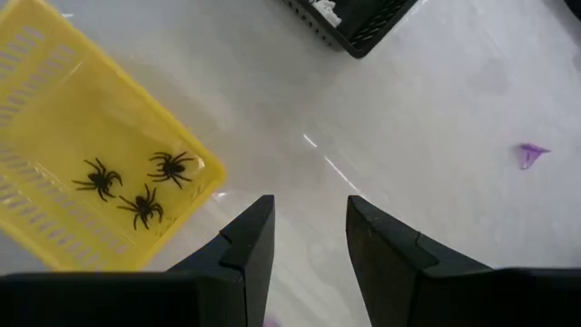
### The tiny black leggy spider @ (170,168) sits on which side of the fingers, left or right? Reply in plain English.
Aligning the TCP with the tiny black leggy spider @ (170,168) requires a shift to the left.

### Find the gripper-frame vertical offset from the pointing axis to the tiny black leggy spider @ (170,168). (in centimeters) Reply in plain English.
The up/down offset of the tiny black leggy spider @ (170,168) from the tool axis, in the gripper's own frame, is 2.8 centimeters down.

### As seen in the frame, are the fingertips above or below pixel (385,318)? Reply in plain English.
In the frame, the fingertips are above pixel (385,318).

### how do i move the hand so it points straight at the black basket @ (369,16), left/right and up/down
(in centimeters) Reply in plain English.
In the plane perpendicular to the gripper's axis, the tool must move to align with the black basket @ (369,16) by 5.4 centimeters right and 8.2 centimeters up.

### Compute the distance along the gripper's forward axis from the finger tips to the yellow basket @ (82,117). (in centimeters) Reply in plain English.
The approach depth from the fingertips to the yellow basket @ (82,117) is about 12.1 centimeters.

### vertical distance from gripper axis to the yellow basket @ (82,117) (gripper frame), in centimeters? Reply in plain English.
Aligning the fingers with the yellow basket @ (82,117), as seen in the wrist camera, takes a vertical move of 1.0 centimeters up.

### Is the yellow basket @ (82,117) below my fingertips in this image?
No.

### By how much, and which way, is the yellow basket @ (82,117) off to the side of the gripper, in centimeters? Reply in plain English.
With respect to the gripper tips, the lateral displacement of the yellow basket @ (82,117) is 16.5 centimeters left.

